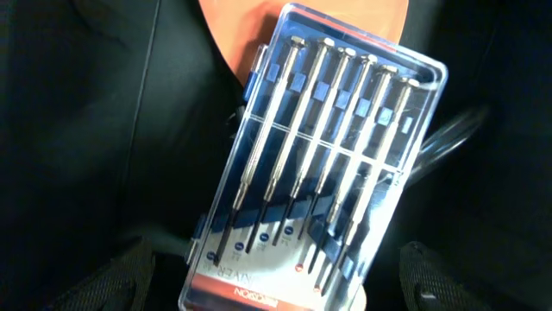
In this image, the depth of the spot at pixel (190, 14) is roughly 5.7 inches.
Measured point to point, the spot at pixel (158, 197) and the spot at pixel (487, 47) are 7.8 inches apart.
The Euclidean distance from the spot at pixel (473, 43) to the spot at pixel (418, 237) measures 4.4 inches.
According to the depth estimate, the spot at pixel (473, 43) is 5.9 inches from the camera.
